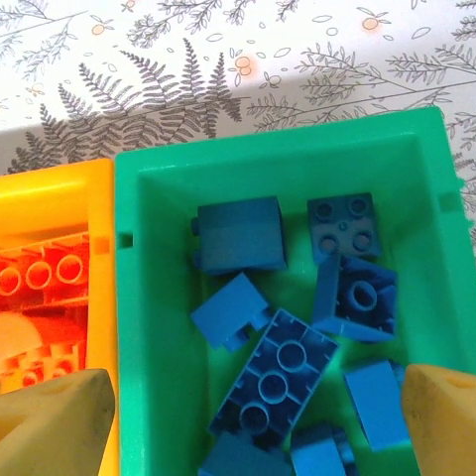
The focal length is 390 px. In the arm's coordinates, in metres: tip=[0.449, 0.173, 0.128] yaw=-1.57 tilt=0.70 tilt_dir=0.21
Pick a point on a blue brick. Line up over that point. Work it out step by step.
Blue brick: pixel (268, 397)
Where the gripper would land: (289, 362)
Offset right in the image: about -0.010 m
Offset up in the image: about -0.015 m
Image right, in the arm's axes = (cos(yaw), sin(yaw)) = (cos(-1.57), sin(-1.57)) = (0.001, -1.000)
Image up, in the arm's axes = (-sin(yaw), cos(yaw)) = (1.000, 0.001)
Move = offset right * image right + offset up * image up = -0.010 * (0.001, -1.000) + (-0.015) * (1.000, 0.001) = (-0.015, 0.010) m
Target = tip + move = (0.449, 0.173) + (-0.015, 0.010) = (0.434, 0.183) m
Distance to move = sqrt((-0.015)^2 + 0.010^2) = 0.018 m
Lined up before moving (within 0.02 m)? 0.018 < 0.02, so yes
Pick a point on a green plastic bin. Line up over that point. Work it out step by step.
Green plastic bin: pixel (392, 156)
Where the gripper would land: (289, 362)
Offset right in the image: about 0.045 m
Offset up in the image: about 0.075 m
Image right, in the arm's axes = (cos(yaw), sin(yaw)) = (cos(-1.57), sin(-1.57)) = (0.001, -1.000)
Image up, in the arm's axes = (-sin(yaw), cos(yaw)) = (1.000, 0.001)
Move = offset right * image right + offset up * image up = 0.045 * (0.001, -1.000) + 0.075 * (1.000, 0.001) = (0.075, -0.045) m
Target = tip + move = (0.449, 0.173) + (0.075, -0.045) = (0.524, 0.128) m
Distance to move = sqrt(0.075^2 + (-0.045)^2) = 0.087 m
Lined up before moving (within 0.02 m)? 0.087 >= 0.02, so no
